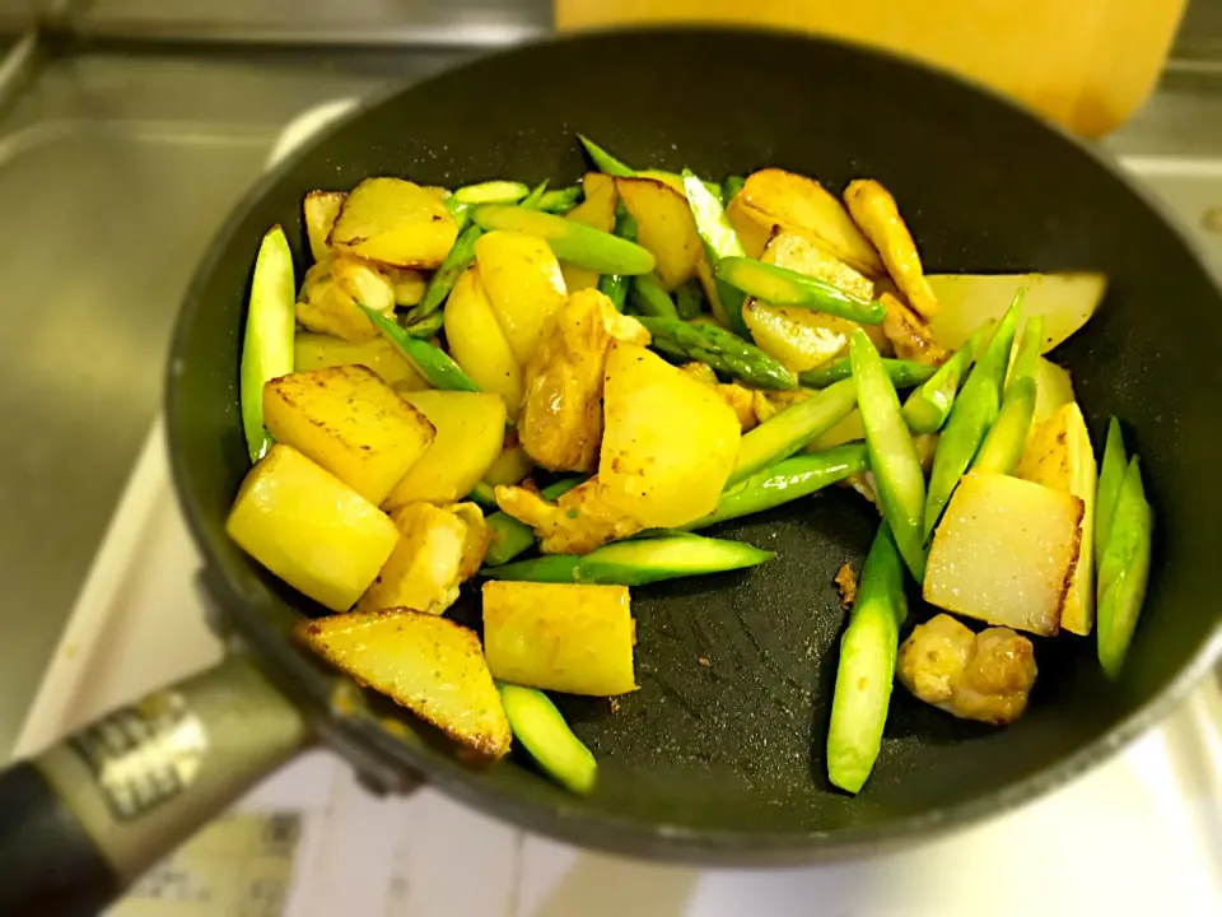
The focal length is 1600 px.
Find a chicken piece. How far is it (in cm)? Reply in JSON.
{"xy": [572, 382], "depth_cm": 35.9}
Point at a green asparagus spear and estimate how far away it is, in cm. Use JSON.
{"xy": [637, 562], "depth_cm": 36.2}
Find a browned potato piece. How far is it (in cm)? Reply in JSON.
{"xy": [419, 670], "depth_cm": 33.1}
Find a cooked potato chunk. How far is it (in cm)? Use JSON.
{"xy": [1076, 478], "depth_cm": 36.3}
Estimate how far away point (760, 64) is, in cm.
41.1
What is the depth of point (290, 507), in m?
0.333
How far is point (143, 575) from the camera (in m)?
0.389
